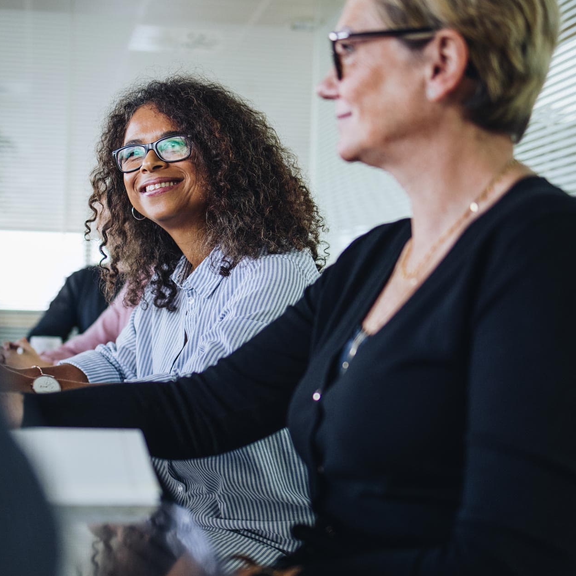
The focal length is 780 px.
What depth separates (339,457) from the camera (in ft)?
2.64

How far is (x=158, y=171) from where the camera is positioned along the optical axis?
6.01 ft

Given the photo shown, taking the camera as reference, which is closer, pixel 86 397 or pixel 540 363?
pixel 540 363

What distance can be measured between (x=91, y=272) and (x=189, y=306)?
6.40 ft

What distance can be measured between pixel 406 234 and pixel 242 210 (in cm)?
86

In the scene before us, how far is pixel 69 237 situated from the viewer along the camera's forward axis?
586cm

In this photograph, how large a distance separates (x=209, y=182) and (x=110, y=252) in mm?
463

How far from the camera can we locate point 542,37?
0.86 metres

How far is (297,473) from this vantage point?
1.39 m

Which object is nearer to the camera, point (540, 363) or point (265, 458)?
point (540, 363)

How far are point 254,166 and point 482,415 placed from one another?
52.6 inches

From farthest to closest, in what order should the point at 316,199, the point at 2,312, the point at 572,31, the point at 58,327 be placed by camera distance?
the point at 316,199 → the point at 58,327 → the point at 572,31 → the point at 2,312

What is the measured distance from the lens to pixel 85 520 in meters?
0.60

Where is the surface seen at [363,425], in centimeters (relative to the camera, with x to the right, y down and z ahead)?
(7, 14, 77)

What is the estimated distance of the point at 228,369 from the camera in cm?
114

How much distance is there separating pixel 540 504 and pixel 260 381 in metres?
0.54

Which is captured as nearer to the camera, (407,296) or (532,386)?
(532,386)

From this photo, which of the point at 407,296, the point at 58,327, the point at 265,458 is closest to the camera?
the point at 407,296

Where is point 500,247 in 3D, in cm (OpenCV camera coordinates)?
(20, -4, 73)

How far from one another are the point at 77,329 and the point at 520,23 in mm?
3173

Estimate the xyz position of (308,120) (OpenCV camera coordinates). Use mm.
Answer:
(159, -1314, 6120)

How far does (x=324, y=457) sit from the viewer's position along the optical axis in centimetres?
86

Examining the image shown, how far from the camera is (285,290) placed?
155cm
